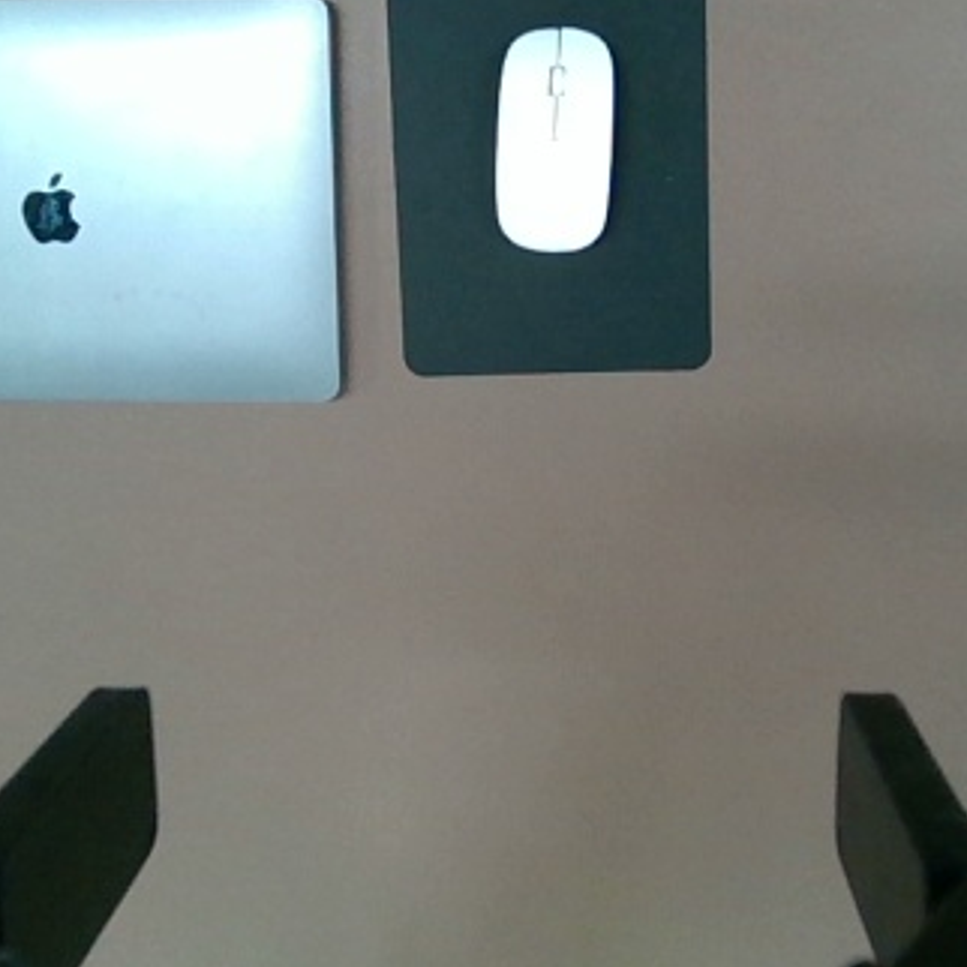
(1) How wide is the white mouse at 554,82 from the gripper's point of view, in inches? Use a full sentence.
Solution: A gripper closing on the white mouse at 554,82 needs an opening of about 2.3 in.
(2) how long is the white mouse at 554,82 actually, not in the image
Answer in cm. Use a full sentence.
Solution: Tip to tip, the white mouse at 554,82 measures about 11.3 cm.
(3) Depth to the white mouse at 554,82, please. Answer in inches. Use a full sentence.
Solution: Measured from the camera, the white mouse at 554,82 is 23.2 in away.
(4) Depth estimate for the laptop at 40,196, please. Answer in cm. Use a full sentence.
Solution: Seen from the camera, the laptop at 40,196 lies at a depth of 61.1 cm.
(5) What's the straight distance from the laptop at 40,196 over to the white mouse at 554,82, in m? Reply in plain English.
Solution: Straight-line distance, the laptop at 40,196 to the white mouse at 554,82: 0.277 m.
